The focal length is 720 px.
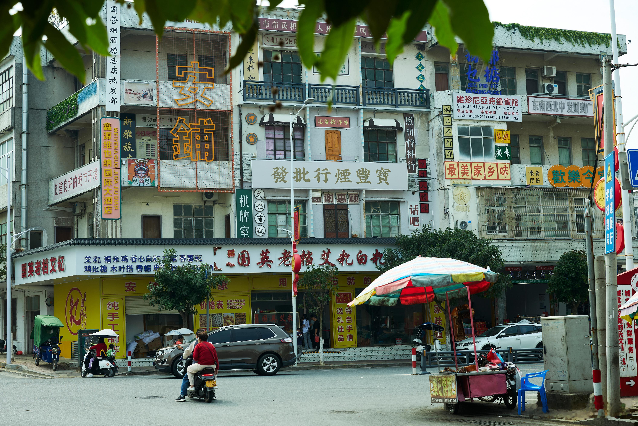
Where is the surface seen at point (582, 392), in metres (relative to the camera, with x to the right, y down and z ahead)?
(4.11, 2.80, 11.27)

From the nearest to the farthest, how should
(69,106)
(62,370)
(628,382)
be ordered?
(628,382), (62,370), (69,106)

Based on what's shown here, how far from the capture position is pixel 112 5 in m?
29.8

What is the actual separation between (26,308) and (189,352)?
82.8ft

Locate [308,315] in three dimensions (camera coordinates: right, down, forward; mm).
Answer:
(-440, 4468, 31625)

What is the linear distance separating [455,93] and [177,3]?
31.9m

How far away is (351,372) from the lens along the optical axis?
24.1m

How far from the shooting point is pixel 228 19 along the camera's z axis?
91.7 inches

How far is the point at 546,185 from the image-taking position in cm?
3394

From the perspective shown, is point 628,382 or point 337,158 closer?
point 628,382

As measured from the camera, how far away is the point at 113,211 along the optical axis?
28.9 metres

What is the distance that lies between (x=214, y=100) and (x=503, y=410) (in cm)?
2130

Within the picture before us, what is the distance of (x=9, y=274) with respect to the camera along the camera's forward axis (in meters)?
28.5

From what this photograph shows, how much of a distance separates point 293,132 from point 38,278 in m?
12.7

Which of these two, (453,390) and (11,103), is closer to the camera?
(453,390)

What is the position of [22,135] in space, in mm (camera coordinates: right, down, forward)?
(-13658, -3560, 33281)

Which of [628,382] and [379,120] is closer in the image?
[628,382]

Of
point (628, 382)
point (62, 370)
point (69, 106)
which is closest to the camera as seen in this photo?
point (628, 382)

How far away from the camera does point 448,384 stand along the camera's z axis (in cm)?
1214

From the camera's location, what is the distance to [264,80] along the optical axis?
1252 inches

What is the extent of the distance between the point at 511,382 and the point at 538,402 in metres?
0.70

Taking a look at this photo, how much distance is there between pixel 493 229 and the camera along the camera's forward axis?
107ft

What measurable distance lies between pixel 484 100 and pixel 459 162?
10.5 ft
